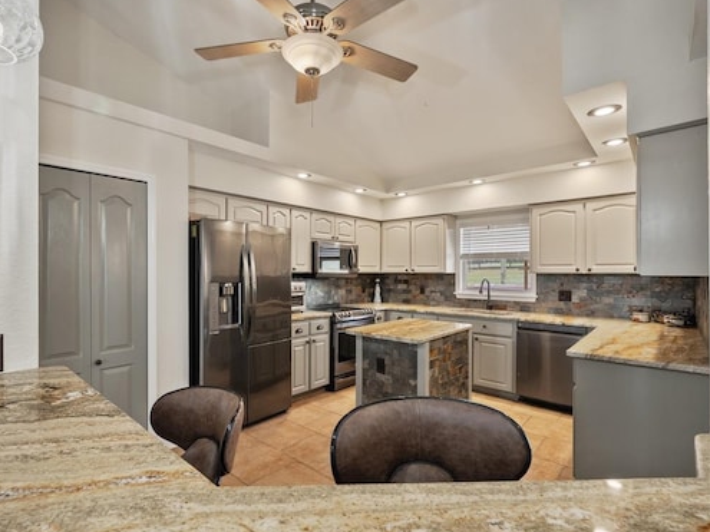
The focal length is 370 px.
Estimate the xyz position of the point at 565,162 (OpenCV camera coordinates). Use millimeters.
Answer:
(1969, -967, 3594)

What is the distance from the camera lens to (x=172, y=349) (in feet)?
9.07

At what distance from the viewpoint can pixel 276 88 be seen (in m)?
3.40

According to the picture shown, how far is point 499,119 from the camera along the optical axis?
3.63 meters

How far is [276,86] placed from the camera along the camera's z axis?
11.1 ft

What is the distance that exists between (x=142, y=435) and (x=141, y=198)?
2.27 m

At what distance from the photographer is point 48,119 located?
2178 mm

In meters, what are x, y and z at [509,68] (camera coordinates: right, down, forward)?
(1.22, -1.57, 3.03)

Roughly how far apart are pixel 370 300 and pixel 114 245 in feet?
11.9

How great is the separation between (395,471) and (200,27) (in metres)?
3.19

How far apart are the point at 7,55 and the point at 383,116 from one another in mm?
3288

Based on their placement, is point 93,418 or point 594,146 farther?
point 594,146

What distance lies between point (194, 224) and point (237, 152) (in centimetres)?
80

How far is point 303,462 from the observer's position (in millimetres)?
2555

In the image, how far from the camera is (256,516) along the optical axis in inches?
19.2

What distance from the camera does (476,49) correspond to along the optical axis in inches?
114

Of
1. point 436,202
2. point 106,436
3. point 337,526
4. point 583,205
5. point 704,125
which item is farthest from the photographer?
point 436,202

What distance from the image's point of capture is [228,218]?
11.1 ft

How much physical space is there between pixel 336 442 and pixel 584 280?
3856 millimetres

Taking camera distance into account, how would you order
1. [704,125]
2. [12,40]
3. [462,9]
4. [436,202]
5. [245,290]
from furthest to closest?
1. [436,202]
2. [245,290]
3. [462,9]
4. [704,125]
5. [12,40]

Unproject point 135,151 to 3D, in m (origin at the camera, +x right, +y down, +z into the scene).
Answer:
(-1.57, -0.82, 2.58)

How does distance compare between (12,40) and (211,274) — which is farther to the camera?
(211,274)
